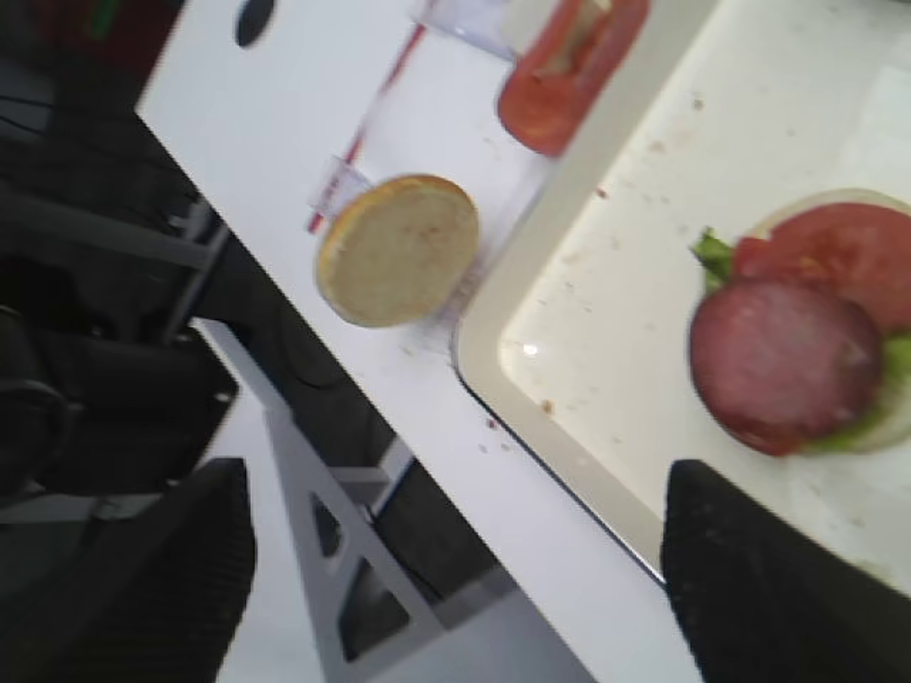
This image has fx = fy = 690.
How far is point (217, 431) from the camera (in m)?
0.441
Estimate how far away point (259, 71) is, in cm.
54.5
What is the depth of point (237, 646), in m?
0.455
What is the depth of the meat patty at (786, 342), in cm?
21.8
